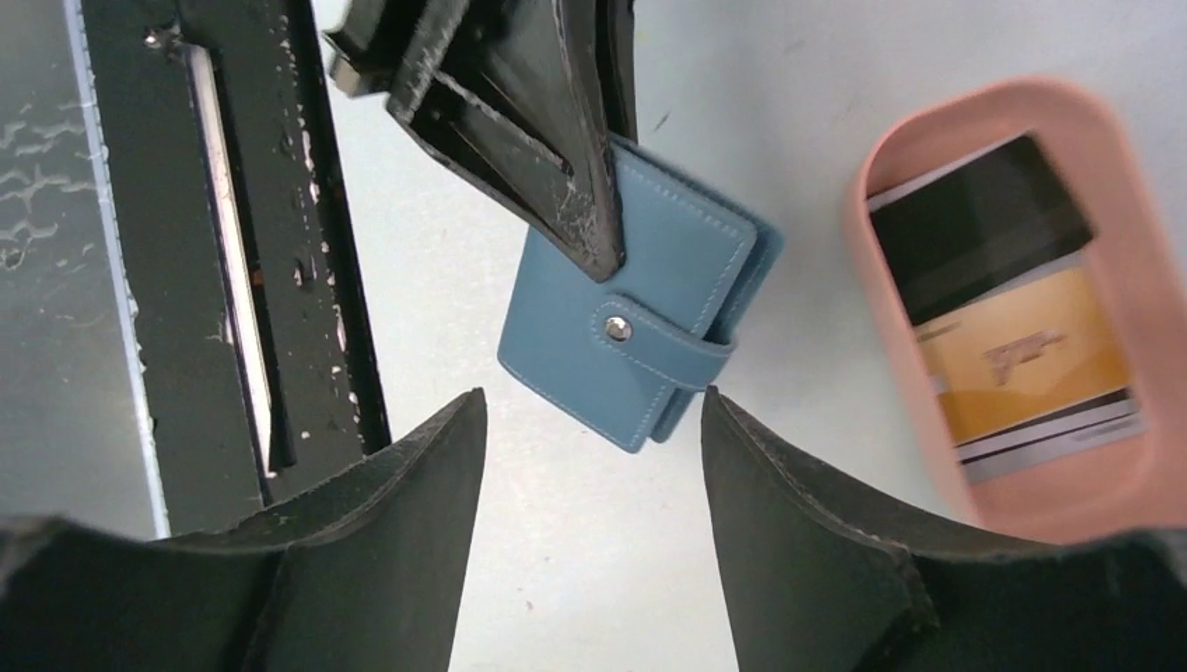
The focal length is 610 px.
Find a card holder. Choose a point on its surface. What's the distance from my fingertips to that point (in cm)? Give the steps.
Where the fingertips would meet: pixel (592, 404), depth ≈ 14.9 cm
Card holder: pixel (616, 346), depth ≈ 20.7 cm
Forward = object depth - fingertip depth = 20.7 - 14.9 = 5.8 cm
Right of the fingertips ≈ 0.8 cm
Down from the fingertips ≈ -1.3 cm
Straight-line distance = √(forward² + right² + down²) = √(5.8² + 0.8² + (-1.3)²) = 6.0 cm
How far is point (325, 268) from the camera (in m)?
0.315
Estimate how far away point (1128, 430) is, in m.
0.257
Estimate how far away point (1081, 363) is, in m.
0.256
